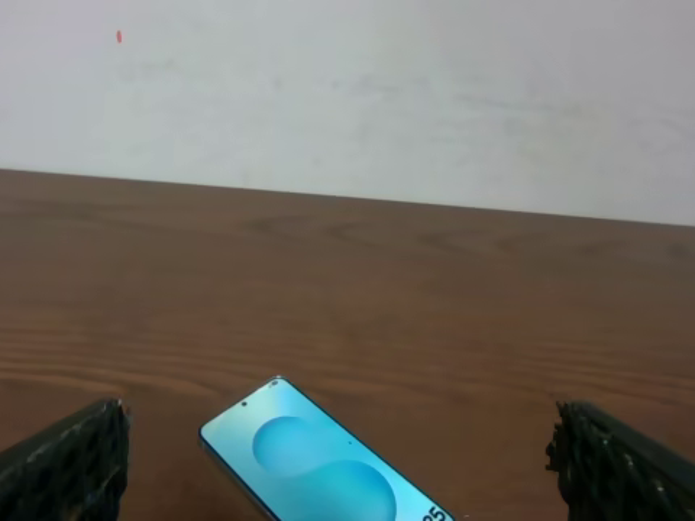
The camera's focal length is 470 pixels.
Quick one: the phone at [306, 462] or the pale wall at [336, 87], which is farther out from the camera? The pale wall
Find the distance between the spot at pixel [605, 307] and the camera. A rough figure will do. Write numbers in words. Forty-seven centimetres
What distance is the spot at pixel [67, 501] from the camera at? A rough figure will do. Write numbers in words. Eight centimetres
